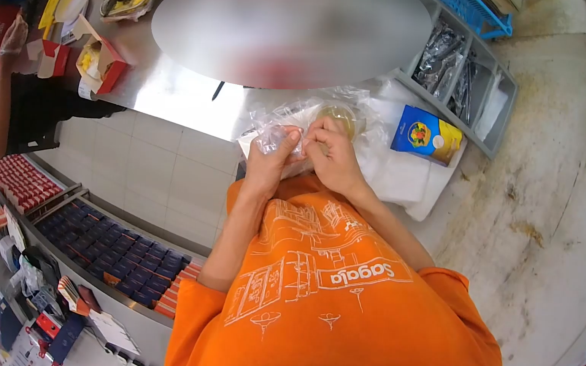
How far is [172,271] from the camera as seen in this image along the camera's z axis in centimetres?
124.1

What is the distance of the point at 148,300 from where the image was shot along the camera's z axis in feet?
3.173

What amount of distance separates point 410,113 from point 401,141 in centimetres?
6.7

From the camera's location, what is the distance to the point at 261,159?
34.1 centimetres

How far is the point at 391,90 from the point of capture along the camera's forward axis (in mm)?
486

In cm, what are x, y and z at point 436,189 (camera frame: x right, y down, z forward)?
(40.1, 1.5, 56.2)

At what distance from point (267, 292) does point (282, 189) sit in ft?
0.862

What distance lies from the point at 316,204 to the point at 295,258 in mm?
129

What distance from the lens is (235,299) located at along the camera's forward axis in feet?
0.757

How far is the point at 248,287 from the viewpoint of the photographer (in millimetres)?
239

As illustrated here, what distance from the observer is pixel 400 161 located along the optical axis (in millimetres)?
538

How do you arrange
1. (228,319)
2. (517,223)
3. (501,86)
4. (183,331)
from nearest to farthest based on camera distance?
(228,319)
(183,331)
(517,223)
(501,86)

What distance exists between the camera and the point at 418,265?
32.8 cm

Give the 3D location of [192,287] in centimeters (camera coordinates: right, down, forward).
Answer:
(-15.6, 15.9, 30.9)

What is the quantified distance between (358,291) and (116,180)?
75.71 inches

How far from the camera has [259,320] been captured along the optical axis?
0.191 metres

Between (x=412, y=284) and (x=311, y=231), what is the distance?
0.150 metres

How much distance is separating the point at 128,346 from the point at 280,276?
1595 mm

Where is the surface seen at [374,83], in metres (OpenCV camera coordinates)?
(0.198, -0.246, 0.511)

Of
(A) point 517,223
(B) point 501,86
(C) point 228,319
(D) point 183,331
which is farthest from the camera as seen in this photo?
(B) point 501,86

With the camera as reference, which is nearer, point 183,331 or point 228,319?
point 228,319

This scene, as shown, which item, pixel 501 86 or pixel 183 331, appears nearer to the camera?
pixel 183 331
